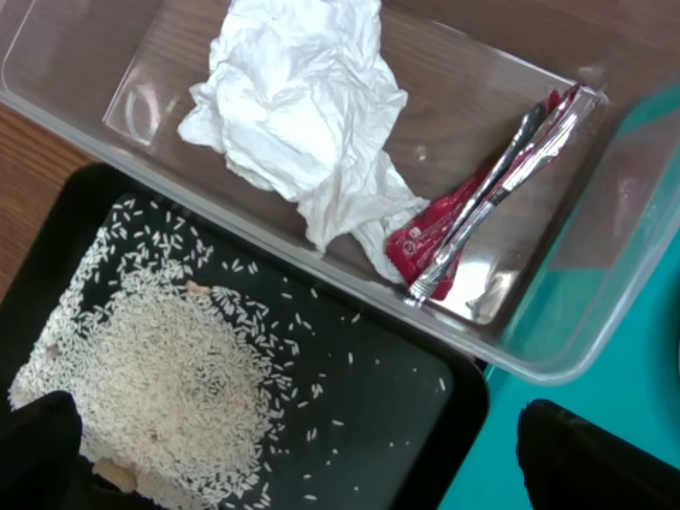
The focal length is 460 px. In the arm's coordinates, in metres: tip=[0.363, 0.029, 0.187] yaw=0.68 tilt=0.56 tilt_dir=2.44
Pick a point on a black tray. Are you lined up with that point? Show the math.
Black tray: pixel (403, 441)
Spot straight below the gripper: (336, 341)
Gap right in the image: about 0.040 m
Gap up in the image: about -0.058 m
Image right, in the arm's axes = (cos(yaw), sin(yaw)) = (cos(0.68), sin(0.68)) = (0.778, 0.629)
Image up, in the arm's axes = (-sin(yaw), cos(yaw)) = (-0.629, 0.778)
Move = gap right * image right + gap up * image up = 0.040 * (0.778, 0.629) + (-0.058) * (-0.629, 0.778) = (0.068, -0.020) m
Target = tip + move = (0.363, 0.029) + (0.068, -0.020) = (0.431, 0.009) m
Length of the move = sqrt(0.068^2 + (-0.020)^2) = 0.071 m
Lined up (within 0.02 m)? 0.071 >= 0.02, so no
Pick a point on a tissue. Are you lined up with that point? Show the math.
Tissue: pixel (302, 99)
Spot straight below the gripper: (336, 341)
Gap right in the image: about -0.018 m
Gap up in the image: about 0.141 m
Image right, in the arm's axes = (cos(yaw), sin(yaw)) = (cos(0.68), sin(0.68)) = (0.778, 0.629)
Image up, in the arm's axes = (-sin(yaw), cos(yaw)) = (-0.629, 0.778)
Move = gap right * image right + gap up * image up = -0.018 * (0.778, 0.629) + 0.141 * (-0.629, 0.778) = (-0.103, 0.098) m
Target = tip + move = (0.363, 0.029) + (-0.103, 0.098) = (0.260, 0.127) m
Length of the move = sqrt((-0.103)^2 + 0.098^2) = 0.142 m
Lined up (within 0.02 m)? 0.142 >= 0.02, so no
